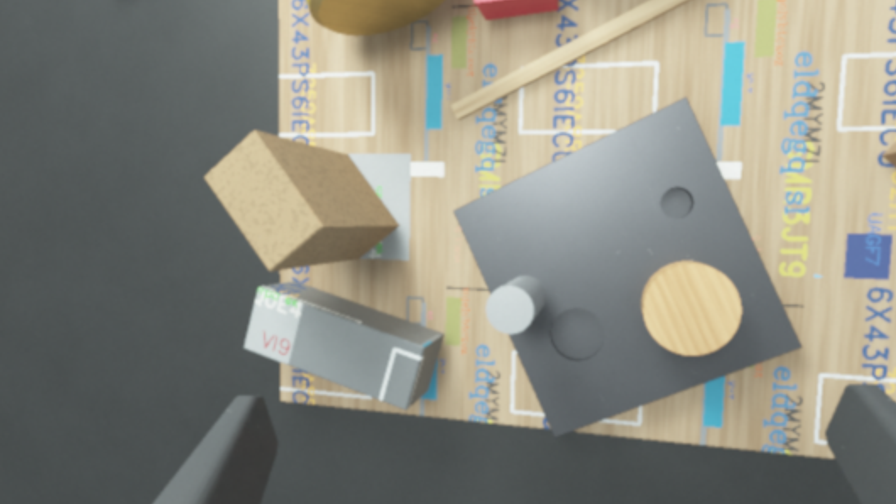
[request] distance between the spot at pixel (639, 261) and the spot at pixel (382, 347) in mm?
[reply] 154
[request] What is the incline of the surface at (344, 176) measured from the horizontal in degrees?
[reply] 90
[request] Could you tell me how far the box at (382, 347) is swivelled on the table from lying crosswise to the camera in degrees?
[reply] 16
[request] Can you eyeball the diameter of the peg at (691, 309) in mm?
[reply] 48
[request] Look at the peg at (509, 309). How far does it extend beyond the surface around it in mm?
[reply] 57
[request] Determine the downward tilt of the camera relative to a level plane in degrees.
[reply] 74
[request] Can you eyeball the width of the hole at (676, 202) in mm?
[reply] 17
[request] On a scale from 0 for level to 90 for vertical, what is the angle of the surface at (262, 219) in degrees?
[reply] 0
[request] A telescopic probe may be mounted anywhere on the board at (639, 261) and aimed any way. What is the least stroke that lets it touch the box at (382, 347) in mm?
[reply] 40
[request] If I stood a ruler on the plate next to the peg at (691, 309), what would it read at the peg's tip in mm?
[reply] 21
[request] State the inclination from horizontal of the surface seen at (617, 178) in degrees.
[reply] 0
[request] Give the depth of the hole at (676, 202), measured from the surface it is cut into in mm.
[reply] 10
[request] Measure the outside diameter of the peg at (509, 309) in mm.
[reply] 24
